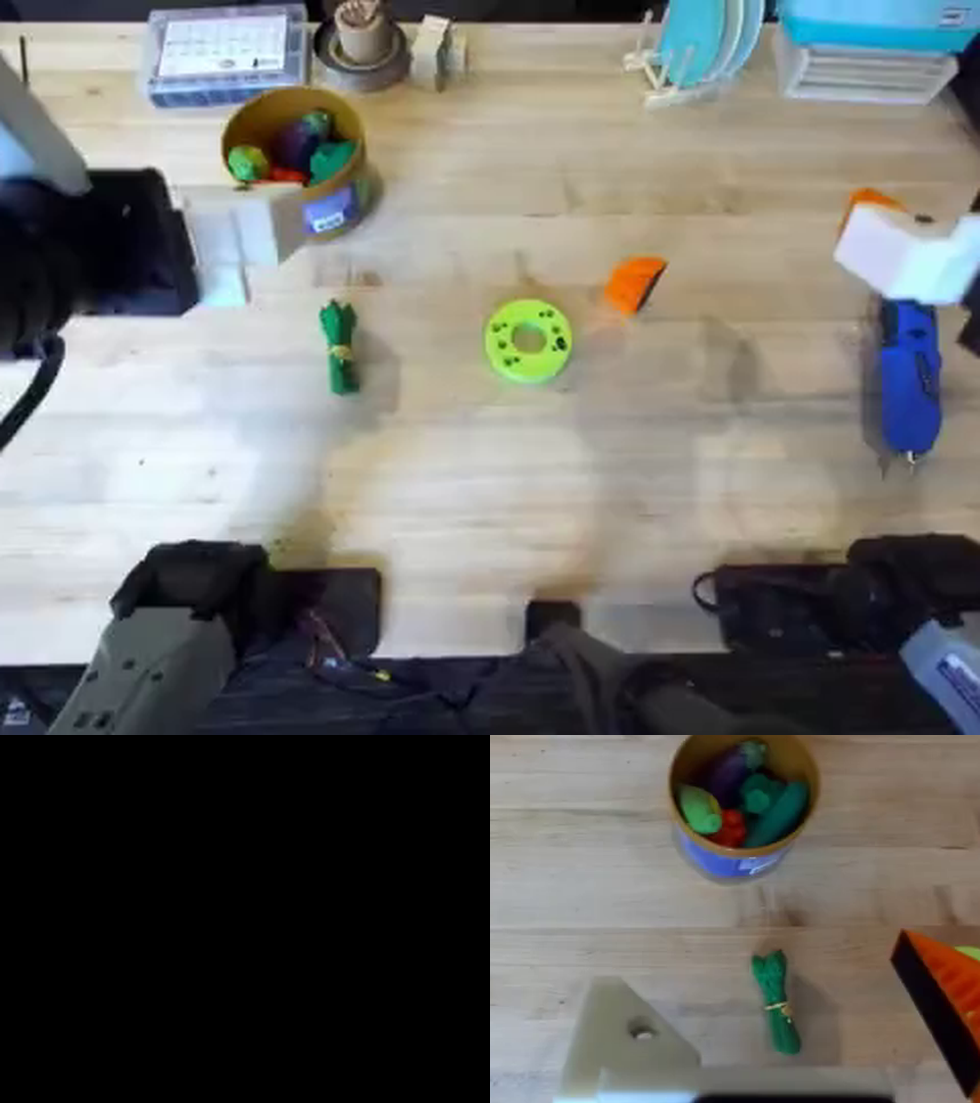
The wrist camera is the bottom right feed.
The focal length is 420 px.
the bucket at (x=741, y=798) → the vegetable at (x=774, y=1003) length: 20.6 centimeters.
the spot at pixel (x=622, y=944) distance from the spot at pixel (x=686, y=1029): 10.9 centimeters.
the bucket at (x=741, y=798) observed depth: 42.3 centimeters.
estimated depth of the vegetable at (x=774, y=1003): 40.7 centimeters.
